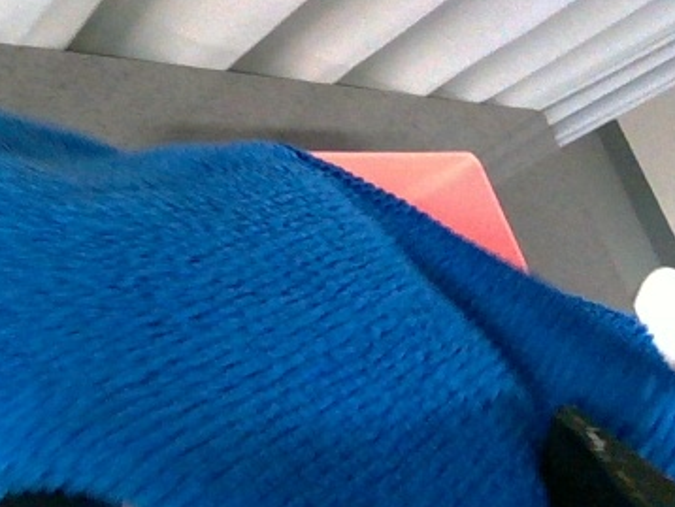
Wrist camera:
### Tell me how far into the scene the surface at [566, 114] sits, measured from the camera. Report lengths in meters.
1.083

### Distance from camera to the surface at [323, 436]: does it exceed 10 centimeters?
no

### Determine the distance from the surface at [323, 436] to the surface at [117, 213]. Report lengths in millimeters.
37

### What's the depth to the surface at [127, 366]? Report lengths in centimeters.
8.0

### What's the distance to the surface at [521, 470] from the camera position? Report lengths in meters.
0.094

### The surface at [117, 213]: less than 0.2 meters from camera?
yes

